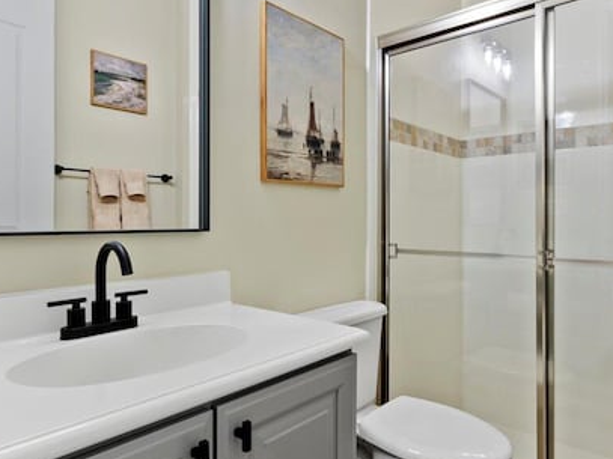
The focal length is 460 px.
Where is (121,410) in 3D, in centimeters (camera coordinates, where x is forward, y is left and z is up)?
(71, 26, -26)

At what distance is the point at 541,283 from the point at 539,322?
150 millimetres

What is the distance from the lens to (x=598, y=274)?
1.70 meters

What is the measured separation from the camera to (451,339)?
2160mm

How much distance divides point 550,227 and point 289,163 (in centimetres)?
100

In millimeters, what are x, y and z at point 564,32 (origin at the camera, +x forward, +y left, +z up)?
(1646, -980, 752)

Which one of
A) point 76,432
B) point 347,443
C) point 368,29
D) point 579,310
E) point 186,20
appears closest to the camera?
point 76,432

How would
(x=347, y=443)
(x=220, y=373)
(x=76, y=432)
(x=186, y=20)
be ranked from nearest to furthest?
(x=76, y=432)
(x=220, y=373)
(x=347, y=443)
(x=186, y=20)

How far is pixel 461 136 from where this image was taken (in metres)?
2.15

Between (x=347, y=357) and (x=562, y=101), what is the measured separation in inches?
53.4

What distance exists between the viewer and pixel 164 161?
136cm

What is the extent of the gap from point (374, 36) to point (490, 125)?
668 millimetres

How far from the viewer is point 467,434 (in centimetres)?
136

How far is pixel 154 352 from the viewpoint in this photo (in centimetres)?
118

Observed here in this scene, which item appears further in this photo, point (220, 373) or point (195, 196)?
point (195, 196)

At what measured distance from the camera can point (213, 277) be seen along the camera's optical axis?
1.44m

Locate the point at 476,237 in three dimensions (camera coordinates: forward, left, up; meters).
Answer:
(2.07, -0.79, -0.03)

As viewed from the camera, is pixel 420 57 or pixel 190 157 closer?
pixel 190 157

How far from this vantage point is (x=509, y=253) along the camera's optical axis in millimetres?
1943

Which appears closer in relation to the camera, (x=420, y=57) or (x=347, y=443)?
(x=347, y=443)

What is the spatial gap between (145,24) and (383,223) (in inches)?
47.1

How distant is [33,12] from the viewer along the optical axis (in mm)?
1138

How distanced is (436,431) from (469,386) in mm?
851
